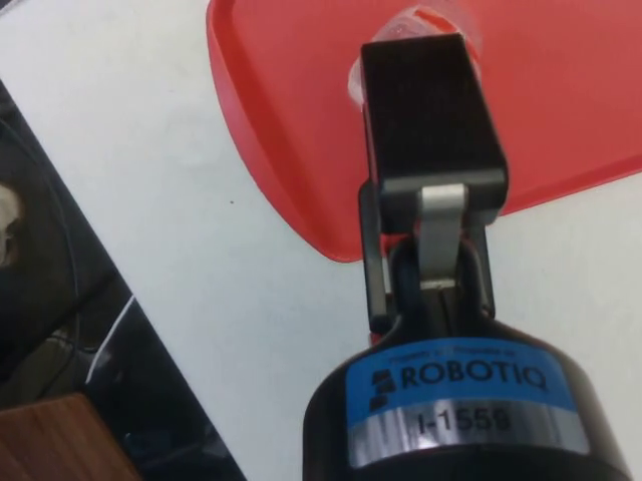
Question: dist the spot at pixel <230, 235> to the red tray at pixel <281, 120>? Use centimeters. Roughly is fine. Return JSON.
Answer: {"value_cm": 13}

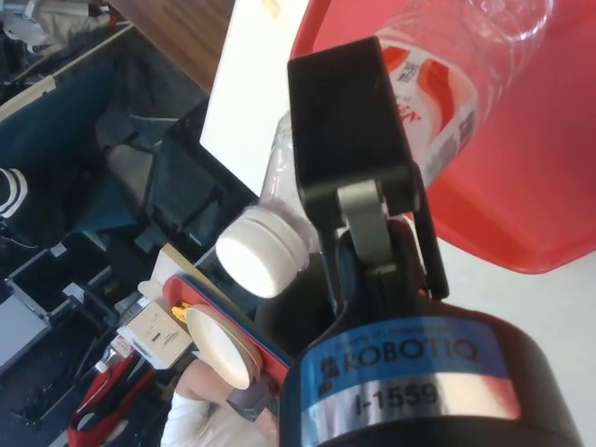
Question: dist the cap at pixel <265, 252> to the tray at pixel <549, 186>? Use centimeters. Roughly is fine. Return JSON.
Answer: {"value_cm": 26}

